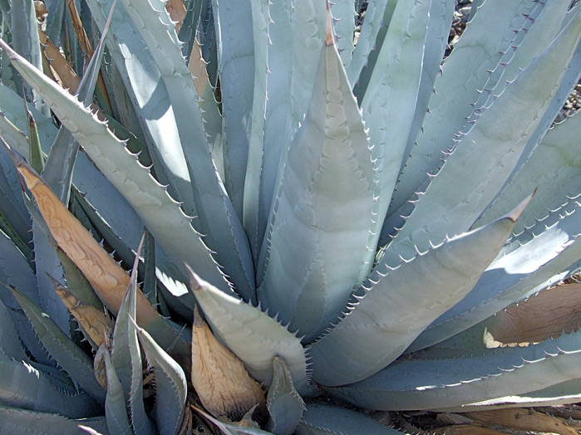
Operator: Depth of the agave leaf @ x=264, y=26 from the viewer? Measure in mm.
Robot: That's 1070 mm.
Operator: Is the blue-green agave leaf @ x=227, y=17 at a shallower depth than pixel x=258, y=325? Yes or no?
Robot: No
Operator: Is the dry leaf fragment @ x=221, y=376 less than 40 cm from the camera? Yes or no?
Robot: No
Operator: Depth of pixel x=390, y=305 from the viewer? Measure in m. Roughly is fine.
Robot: Depth: 0.91 m.
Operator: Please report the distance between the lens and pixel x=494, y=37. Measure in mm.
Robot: Somewhere near 1123 mm.
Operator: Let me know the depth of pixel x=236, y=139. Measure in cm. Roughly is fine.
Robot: Around 116 cm.
